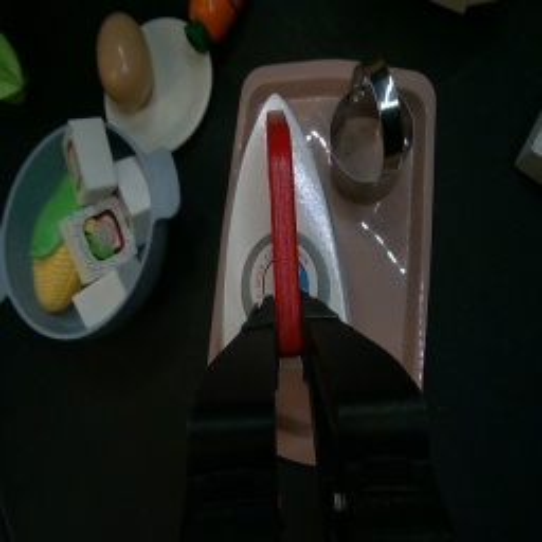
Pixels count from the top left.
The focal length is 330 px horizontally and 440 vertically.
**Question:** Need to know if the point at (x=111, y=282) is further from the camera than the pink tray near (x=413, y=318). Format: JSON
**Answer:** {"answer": false}

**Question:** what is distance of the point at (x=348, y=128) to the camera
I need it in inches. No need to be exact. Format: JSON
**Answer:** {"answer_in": 10}

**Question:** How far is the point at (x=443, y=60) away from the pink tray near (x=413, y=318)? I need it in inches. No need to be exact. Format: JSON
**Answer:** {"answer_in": 7}

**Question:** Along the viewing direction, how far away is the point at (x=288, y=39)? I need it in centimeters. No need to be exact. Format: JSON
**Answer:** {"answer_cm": 31}

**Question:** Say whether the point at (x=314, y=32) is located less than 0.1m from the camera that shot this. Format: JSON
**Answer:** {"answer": false}

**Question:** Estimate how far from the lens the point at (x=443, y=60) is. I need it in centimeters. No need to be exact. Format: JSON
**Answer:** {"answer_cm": 29}

